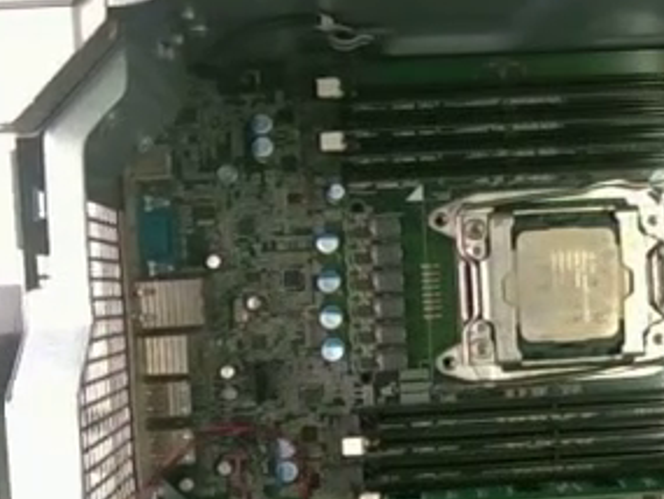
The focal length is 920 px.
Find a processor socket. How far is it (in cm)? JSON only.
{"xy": [567, 269], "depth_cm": 35.5}
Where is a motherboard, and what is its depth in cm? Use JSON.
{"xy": [474, 315], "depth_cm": 35.7}
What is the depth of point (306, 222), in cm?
35.7
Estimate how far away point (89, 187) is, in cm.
22.6
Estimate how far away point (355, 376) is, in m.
0.359
